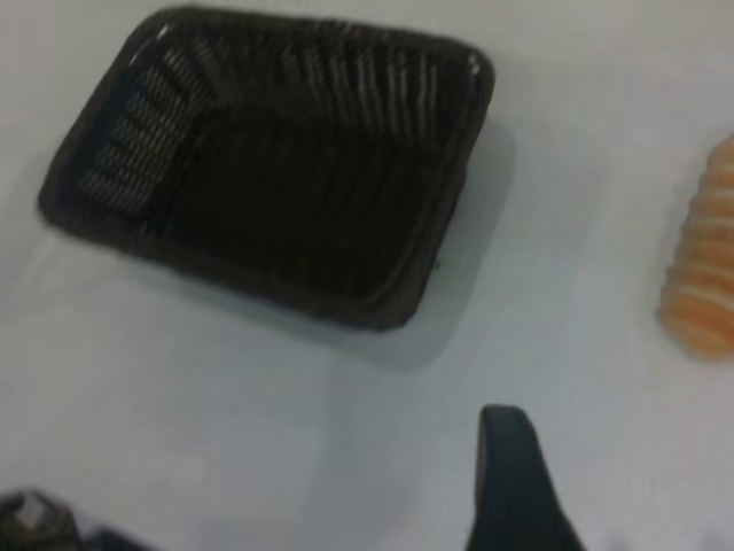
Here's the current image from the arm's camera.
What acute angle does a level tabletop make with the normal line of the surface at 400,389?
90 deg
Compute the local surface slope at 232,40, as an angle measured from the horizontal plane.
82 deg
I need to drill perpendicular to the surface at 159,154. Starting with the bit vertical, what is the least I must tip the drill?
85 deg
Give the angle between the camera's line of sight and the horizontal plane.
60 deg
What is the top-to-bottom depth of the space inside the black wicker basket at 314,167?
10.4 centimetres
